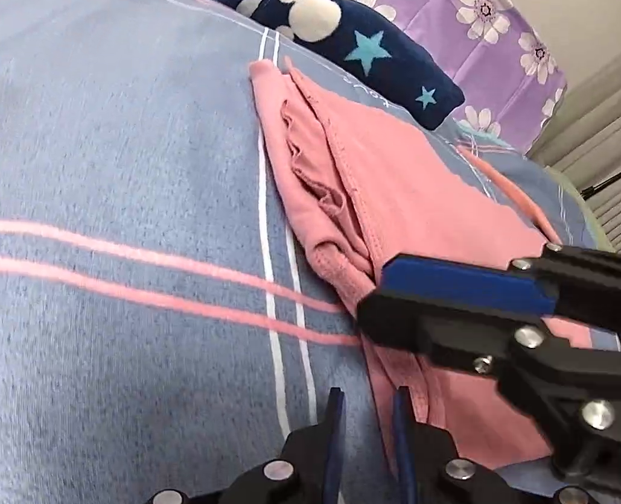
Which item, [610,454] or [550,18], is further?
[550,18]

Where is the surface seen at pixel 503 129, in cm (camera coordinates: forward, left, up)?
(118.2, -67.7, 47.5)

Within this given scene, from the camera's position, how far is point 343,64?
1.352 ft

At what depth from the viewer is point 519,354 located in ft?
0.23

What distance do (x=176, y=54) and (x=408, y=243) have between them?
0.18 meters

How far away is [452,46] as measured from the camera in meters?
1.00

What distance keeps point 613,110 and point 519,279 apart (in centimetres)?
177.8

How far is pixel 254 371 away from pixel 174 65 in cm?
17.9

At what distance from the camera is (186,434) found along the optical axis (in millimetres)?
83

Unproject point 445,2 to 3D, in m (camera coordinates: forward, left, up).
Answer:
(0.922, -0.372, 0.805)

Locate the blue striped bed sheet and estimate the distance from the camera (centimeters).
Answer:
(74,215), 10.3 centimeters

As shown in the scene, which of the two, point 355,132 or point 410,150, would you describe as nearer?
point 355,132

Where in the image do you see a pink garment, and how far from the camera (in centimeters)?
(394,196), 20.1 centimeters

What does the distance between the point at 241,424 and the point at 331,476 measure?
0.03 m

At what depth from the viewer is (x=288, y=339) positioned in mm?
120

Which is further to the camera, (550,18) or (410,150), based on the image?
(550,18)

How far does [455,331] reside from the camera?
0.09 meters

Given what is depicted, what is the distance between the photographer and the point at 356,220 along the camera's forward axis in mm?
159

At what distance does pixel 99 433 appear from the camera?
2.80 inches
